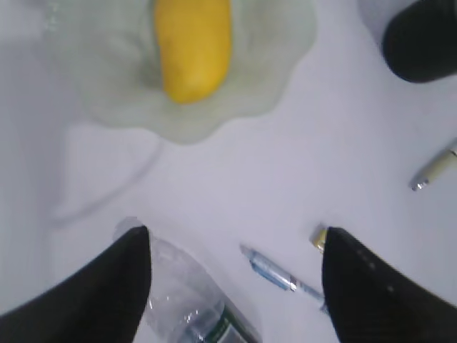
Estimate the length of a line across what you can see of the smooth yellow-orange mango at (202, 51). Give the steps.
Actual size ≈ 5.9 cm
Opposite edges: (160, 51), (230, 51)
Size in pixels = 230 − 160 = 70 px
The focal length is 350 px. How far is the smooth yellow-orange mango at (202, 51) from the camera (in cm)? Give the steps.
Distance = focal length × actual size ÷ size in pixels = 350 × 5.9 ÷ 70 = 29.5 cm
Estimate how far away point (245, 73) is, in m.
0.337
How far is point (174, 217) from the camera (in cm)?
33.7
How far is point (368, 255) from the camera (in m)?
0.097
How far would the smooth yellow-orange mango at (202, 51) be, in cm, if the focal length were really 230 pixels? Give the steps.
Distance = focal length × actual size ÷ size in pixels = 230 × 5.9 ÷ 70 = 19.4 cm
